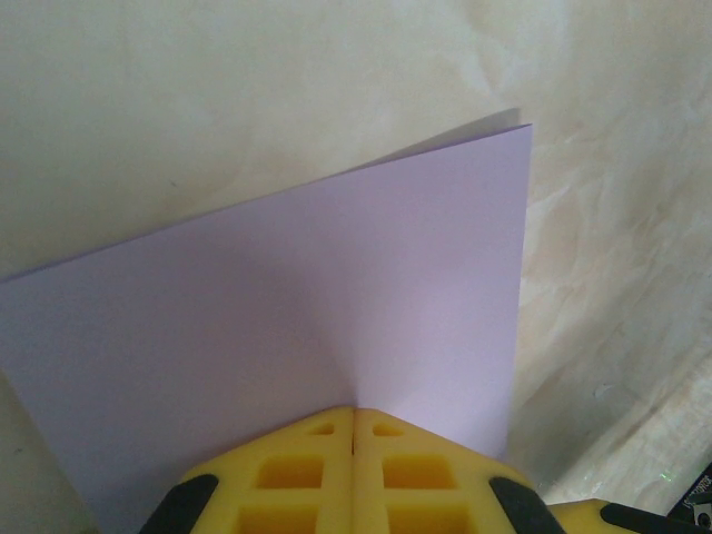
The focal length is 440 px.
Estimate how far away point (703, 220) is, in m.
0.175
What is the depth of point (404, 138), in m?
0.077
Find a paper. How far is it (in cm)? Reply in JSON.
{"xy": [362, 288], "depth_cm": 8.3}
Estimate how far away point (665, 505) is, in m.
0.323
